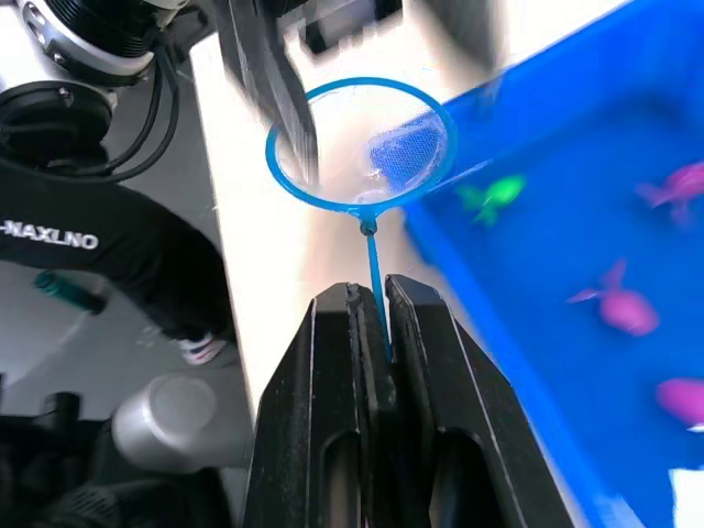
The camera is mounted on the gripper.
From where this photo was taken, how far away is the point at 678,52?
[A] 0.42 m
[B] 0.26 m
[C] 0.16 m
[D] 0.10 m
[B]
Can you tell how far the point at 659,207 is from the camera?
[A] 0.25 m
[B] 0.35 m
[A]
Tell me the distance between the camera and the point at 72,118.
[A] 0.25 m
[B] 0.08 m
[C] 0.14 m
[A]
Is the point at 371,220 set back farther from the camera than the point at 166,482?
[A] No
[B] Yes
[A]
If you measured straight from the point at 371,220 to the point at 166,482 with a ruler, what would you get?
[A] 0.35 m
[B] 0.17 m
[A]
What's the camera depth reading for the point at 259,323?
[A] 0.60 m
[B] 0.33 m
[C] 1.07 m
[B]
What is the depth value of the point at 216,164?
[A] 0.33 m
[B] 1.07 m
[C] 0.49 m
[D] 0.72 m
[C]
